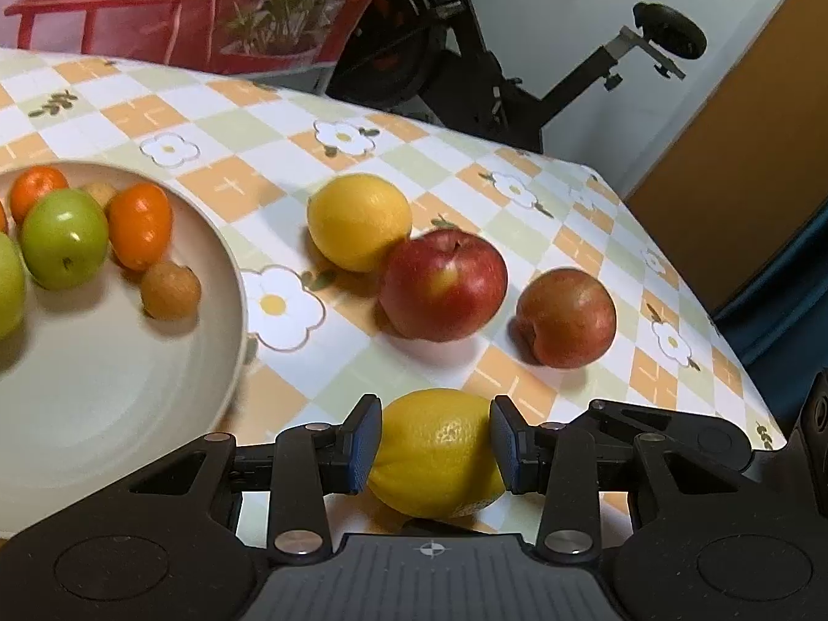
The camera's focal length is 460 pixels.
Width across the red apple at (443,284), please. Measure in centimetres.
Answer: 7 centimetres.
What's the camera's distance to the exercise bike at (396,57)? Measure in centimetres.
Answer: 122 centimetres.
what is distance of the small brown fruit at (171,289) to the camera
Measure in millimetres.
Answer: 176 millimetres.
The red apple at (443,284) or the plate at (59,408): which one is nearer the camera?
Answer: The plate.
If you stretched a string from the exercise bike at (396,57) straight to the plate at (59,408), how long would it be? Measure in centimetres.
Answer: 132 centimetres.
